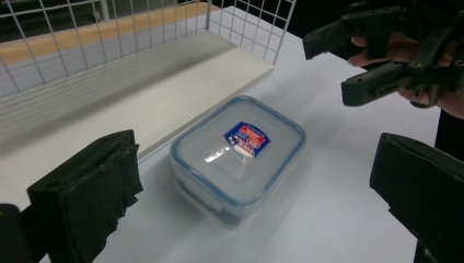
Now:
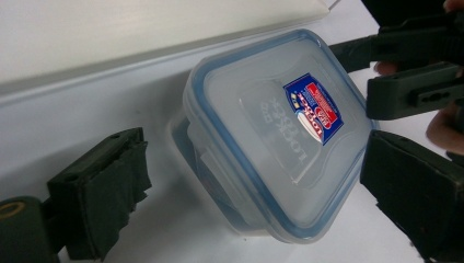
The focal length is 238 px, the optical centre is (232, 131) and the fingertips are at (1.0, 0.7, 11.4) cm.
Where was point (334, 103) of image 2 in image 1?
[262, 131]
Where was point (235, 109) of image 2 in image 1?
[196, 157]
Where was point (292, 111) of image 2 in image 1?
[230, 146]
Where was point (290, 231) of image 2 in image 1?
[237, 207]
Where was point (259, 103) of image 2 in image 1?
[209, 149]
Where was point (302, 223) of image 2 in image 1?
[244, 201]
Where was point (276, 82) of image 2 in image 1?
[218, 135]
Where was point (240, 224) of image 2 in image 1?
[232, 220]
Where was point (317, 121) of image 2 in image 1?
[249, 146]
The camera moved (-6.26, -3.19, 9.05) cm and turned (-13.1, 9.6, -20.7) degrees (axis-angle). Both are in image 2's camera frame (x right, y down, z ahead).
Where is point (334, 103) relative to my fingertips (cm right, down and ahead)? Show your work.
Match in image 1: (262, 131)
Lens distortion: small
Corrected for the turn = (262, 131) rotated by (13.1, -9.6, 20.7) degrees = (231, 81)
Disparity in x = 231 - 334 = -103 px
Pixels from centre = 231 - 232 = -1 px
Depth = (focal length × move right - pixels from centre × move ahead) / disparity = (238 × (-6.26) - (-1) × 9.05) / (-103) = (-1489.88 - (-9.05)) / (-103) = -1480.83 / (-103) = 14.4 cm
Right of the camera = (x - centre x) × depth / focal length = (334 - 232) × 14.4 / 238 = 6.2 cm
Down from the camera = (y - centre y) × depth / focal length = (103 - 131) × 14.4 / 238 = -1.7 cm
Offset = (right, down, depth) - fingertips = (6.2, -1.7, 14.4) - (1.0, 0.7, 11.4) = (5.2, -2.4, 3.0) cm
Would the fingertips close on that exact spot? no
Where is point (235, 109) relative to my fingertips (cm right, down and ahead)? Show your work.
Match in image 1: (196, 157)
Lens distortion: small
Corrected for the turn = (196, 157) rotated by (13.1, -9.6, 20.7) degrees = (157, 81)
Disparity in x = 157 - 235 = -78 px
Pixels from centre = 157 - 232 = -75 px
Depth = (focal length × move right - pixels from centre × move ahead) / disparity = (238 × (-6.26) - (-75) × 9.05) / (-78) = (-1489.88 - (-678.75)) / (-78) = -811.13 / (-78) = 10.4 cm
Right of the camera = (x - centre x) × depth / focal length = (235 - 232) × 10.4 / 238 = 0.1 cm
Down from the camera = (y - centre y) × depth / focal length = (109 - 131) × 10.4 / 238 = -1.0 cm
Offset = (right, down, depth) - fingertips = (0.1, -1.0, 10.4) - (1.0, 0.7, 11.4) = (-0.9, -1.7, -1.0) cm
Would the fingertips close on that exact spot? no
